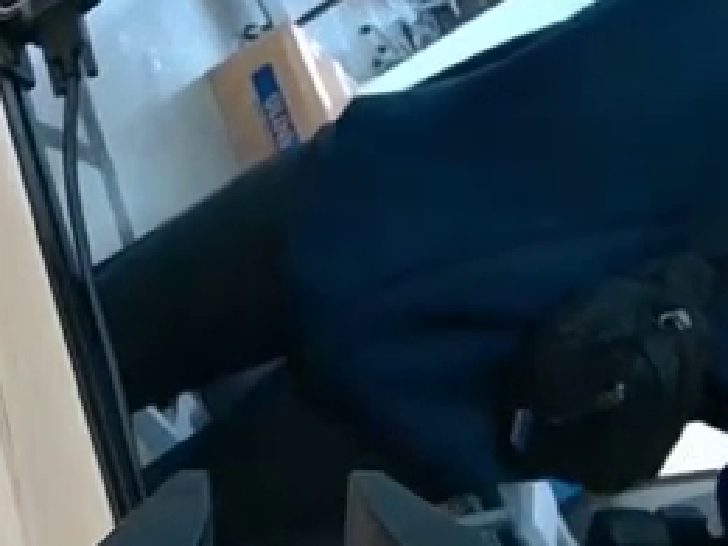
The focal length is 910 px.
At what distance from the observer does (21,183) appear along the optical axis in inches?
15.13

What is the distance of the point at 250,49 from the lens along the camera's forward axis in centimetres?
353.9

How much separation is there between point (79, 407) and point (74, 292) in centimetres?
5.9

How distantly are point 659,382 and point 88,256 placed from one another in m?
0.267

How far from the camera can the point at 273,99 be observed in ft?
11.392

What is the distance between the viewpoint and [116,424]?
37.0 cm

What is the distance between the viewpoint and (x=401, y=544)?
0.083 m

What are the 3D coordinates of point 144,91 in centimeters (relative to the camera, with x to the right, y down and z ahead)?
(-72.8, -59.8, 297.6)

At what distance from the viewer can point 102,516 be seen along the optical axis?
0.330 meters

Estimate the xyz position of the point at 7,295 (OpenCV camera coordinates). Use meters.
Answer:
(-0.140, 0.008, 0.340)

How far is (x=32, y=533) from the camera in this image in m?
0.292

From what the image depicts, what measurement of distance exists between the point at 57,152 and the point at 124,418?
14.0 cm

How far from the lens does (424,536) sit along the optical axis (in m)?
0.086

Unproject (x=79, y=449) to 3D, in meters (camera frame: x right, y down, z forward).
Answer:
(-0.111, 0.068, 0.337)

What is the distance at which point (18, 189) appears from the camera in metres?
0.382
